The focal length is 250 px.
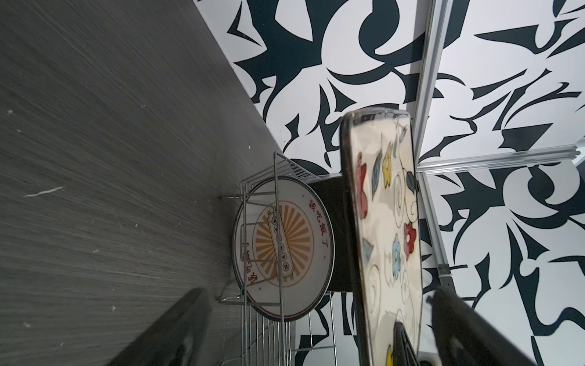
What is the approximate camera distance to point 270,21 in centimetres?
45.2

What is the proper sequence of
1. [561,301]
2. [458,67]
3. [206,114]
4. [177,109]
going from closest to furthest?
[177,109]
[206,114]
[458,67]
[561,301]

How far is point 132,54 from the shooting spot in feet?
0.93

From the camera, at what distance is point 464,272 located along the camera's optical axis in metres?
0.70

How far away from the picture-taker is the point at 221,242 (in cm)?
42.4

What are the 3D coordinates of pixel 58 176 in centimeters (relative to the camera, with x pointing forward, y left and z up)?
(21.7, 18.5, 0.6)

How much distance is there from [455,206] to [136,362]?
926 mm

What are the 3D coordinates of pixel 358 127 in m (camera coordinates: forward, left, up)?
(0.126, -0.036, 0.028)

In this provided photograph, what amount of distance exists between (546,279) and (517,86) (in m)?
0.51

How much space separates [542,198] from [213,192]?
3.187 feet

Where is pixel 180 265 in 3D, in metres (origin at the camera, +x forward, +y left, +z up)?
(0.336, 0.138, -0.096)

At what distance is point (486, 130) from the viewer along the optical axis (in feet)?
2.22

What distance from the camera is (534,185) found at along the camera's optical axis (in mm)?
733

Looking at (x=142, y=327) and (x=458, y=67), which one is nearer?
(x=142, y=327)

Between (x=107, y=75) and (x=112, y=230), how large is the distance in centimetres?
14.2

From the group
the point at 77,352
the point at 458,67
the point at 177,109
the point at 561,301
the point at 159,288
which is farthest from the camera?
the point at 561,301

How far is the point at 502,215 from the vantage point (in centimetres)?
73.0

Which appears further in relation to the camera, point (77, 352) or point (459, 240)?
point (459, 240)

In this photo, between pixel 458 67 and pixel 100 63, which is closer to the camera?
pixel 100 63

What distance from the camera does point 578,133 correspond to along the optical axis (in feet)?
2.17

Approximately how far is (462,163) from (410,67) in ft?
1.57

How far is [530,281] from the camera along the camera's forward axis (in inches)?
25.57

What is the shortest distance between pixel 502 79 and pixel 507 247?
471mm
